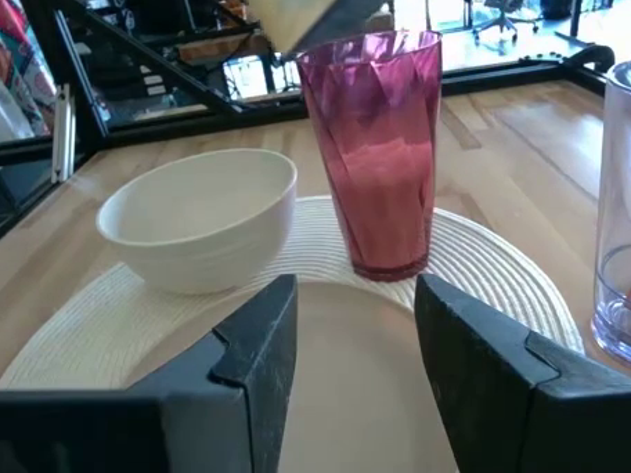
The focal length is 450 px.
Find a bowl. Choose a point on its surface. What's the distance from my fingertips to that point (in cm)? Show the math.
Where the fingertips would meet: at (370, 300), depth ≈ 10.9 cm
Bowl: at (195, 221), depth ≈ 40.5 cm
Forward = object depth - fingertip depth = 40.5 - 10.9 = 29.6 cm
Right of the fingertips ≈ -12.7 cm
Down from the fingertips ≈ -2.0 cm
Straight-line distance = √(forward² + right² + down²) = √(29.6² + (-12.7)² + (-2.0)²) = 32.3 cm
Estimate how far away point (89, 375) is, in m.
0.288
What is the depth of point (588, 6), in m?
3.238
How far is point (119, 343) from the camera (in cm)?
31.0
